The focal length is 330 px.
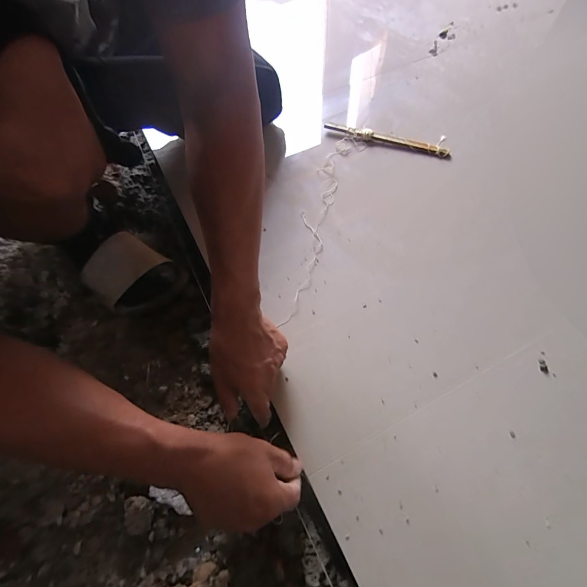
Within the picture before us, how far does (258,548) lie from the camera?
12.80 inches

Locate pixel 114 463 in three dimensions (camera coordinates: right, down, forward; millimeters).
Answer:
(-140, 133, 258)

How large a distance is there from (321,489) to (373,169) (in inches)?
19.29

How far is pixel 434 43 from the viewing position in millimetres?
770

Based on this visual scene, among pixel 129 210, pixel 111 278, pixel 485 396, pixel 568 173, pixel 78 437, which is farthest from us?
pixel 568 173

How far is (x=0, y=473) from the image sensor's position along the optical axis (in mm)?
356

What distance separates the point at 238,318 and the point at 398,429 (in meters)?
0.212

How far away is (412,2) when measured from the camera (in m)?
0.890

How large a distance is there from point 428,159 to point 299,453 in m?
0.515

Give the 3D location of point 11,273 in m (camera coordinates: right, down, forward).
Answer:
(-0.447, -0.031, 0.524)

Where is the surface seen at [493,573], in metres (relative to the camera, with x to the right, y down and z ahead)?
(0.179, 0.251, 0.296)

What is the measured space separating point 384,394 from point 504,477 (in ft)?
0.449

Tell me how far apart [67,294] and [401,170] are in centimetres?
58.6

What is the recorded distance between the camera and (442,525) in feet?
1.039

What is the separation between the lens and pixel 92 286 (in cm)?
47.6

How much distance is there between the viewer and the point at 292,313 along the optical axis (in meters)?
0.440

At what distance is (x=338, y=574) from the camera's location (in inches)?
12.38

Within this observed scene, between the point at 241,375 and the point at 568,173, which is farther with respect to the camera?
the point at 568,173

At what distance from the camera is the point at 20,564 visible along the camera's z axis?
0.319m

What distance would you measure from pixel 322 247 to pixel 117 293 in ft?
1.002

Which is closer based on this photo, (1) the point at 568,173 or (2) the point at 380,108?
(2) the point at 380,108

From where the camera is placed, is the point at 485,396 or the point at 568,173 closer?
the point at 485,396

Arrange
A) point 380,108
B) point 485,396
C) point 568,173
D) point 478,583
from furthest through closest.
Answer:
point 568,173 > point 380,108 > point 485,396 > point 478,583
